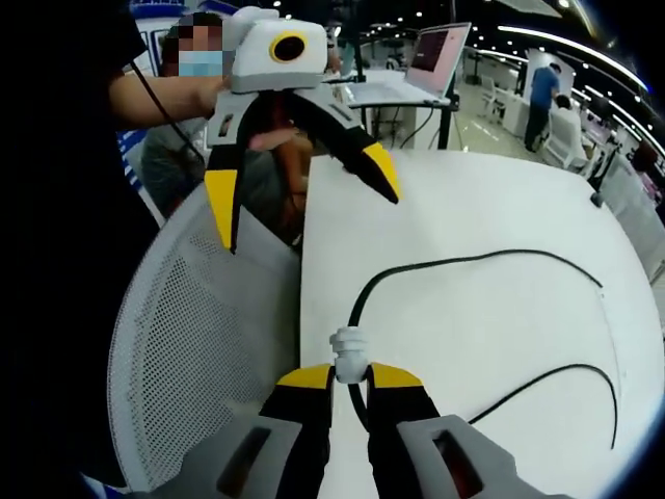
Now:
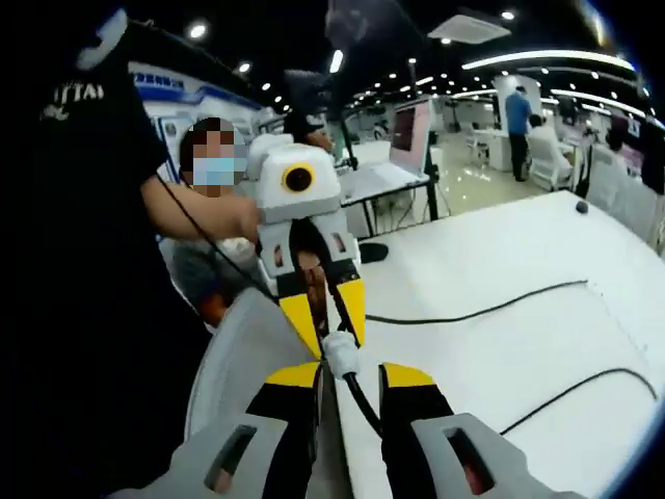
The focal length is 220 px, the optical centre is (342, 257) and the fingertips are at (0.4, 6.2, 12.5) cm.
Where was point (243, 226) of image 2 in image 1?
[203, 96]
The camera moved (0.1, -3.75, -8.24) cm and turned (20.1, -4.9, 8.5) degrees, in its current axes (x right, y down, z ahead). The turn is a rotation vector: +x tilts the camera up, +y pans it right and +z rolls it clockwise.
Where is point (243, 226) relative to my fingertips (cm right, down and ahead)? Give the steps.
Match in image 1: (203, 96)
Lens distortion: too large to triangulate
Estimated depth ≈ 25.1 cm
Right of the camera ≈ -12.2 cm
Down from the camera ≈ -3.9 cm
Offset = (right, down, depth) - fingertips = (-12.2, -3.9, 25.1) - (0.4, 6.2, 12.5) = (-12.6, -10.1, 12.6) cm
Between the fingers? no
